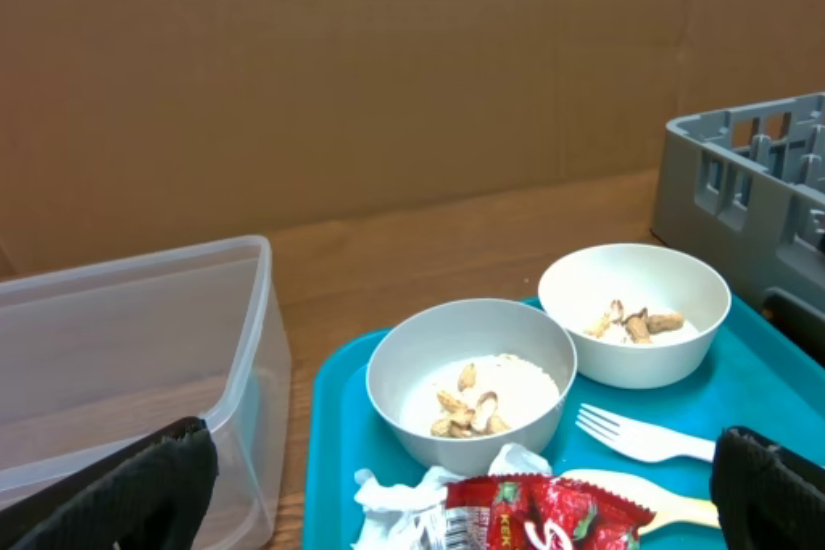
The TCP must translate sideways to align with the small white bowl at (645, 275), by 5.4 inches to the right.
The forward offset of the small white bowl at (645, 275) from the gripper's fingertips along the gripper's axis is 11.2 inches.
